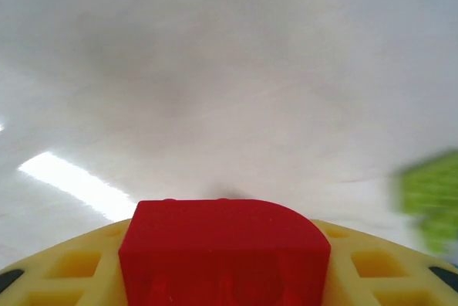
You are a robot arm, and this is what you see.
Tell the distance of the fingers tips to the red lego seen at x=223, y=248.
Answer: The red lego seen at x=223, y=248 is 3.1 centimeters away.
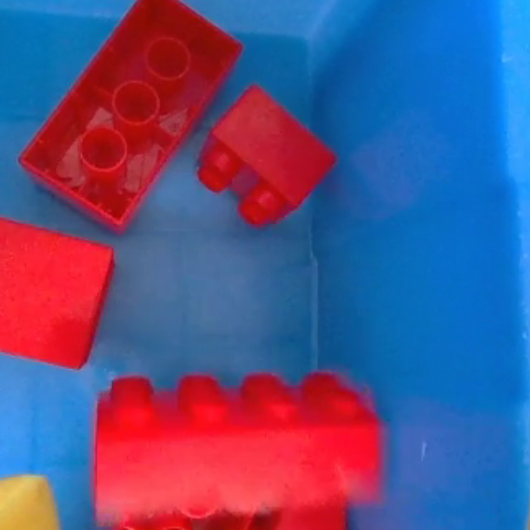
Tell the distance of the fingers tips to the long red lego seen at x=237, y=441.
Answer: The long red lego seen at x=237, y=441 is 4.7 centimeters away.
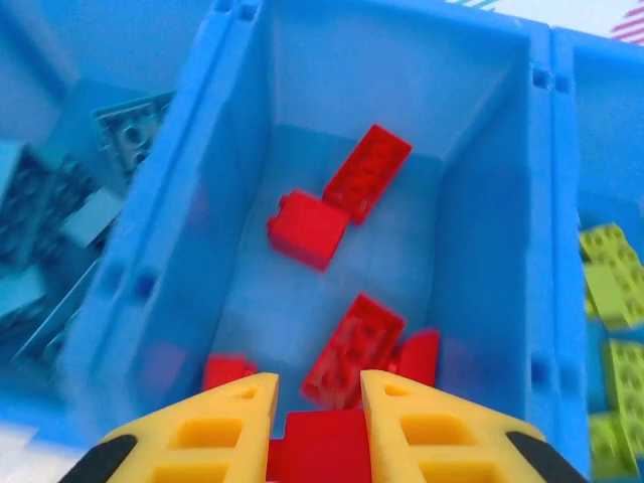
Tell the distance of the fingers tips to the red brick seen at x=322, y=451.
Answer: The red brick seen at x=322, y=451 is 2.1 centimeters away.
